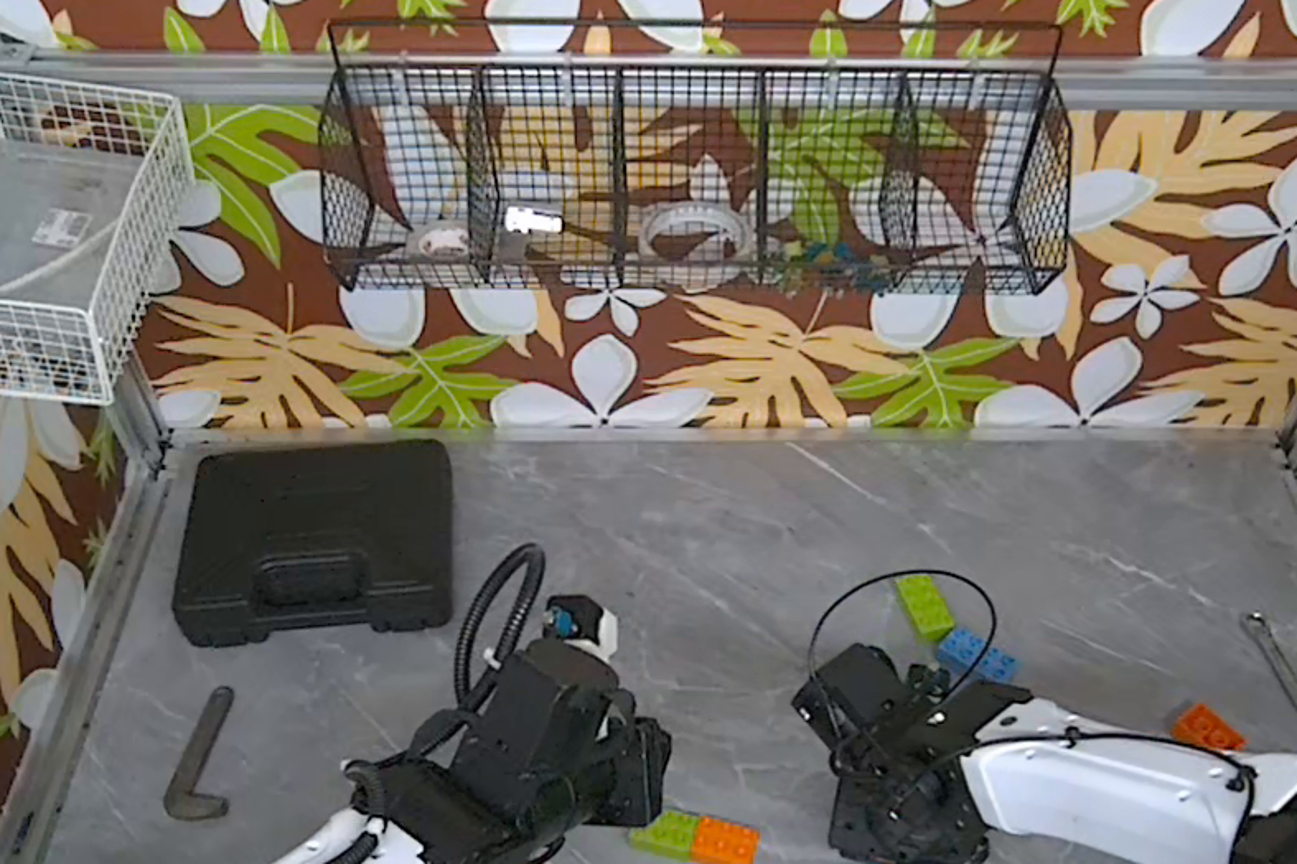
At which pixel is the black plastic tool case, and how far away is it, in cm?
(355, 541), 107.1 cm
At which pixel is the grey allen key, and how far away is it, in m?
(183, 795), 0.972 m
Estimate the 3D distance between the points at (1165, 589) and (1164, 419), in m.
0.231
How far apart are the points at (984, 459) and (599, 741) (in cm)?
62.3
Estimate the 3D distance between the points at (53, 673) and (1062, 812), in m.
0.902
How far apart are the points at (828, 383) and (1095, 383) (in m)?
0.271
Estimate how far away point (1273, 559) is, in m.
1.143
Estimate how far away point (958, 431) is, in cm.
127.7
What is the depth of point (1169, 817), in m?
0.546
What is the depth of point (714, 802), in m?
0.982
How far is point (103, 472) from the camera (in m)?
1.198
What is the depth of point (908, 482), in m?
1.199
